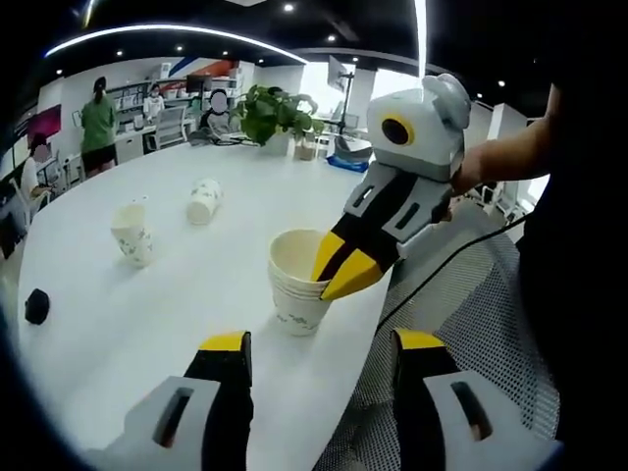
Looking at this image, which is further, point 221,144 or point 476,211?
point 221,144

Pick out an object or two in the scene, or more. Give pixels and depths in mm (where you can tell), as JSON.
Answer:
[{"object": "upright loose cup", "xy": [133, 235]}, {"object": "potted plant", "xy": [270, 119], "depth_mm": 686}, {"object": "grey mesh chair", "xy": [442, 293]}, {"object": "black mouse", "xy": [35, 306]}]

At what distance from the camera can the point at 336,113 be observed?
2071mm

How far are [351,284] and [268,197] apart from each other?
393 millimetres

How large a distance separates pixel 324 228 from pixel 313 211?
2.67 inches

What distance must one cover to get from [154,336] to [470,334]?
0.35 meters

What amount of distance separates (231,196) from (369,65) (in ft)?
19.86

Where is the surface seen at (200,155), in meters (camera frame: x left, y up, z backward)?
(0.511, 0.348, -0.749)

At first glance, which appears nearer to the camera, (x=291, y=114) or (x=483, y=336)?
(x=483, y=336)

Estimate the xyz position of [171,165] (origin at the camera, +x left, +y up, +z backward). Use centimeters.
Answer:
(56.7, 27.0, -61.8)

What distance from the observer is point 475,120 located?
3398mm

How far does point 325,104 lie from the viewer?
4.80 meters

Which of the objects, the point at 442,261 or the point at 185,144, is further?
the point at 185,144

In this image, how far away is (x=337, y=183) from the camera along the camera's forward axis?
2.109 feet

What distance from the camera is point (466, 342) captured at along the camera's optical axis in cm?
14.4

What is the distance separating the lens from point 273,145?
0.80 meters

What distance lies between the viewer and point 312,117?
29.27 inches

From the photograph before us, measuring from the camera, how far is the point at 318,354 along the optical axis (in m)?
0.20
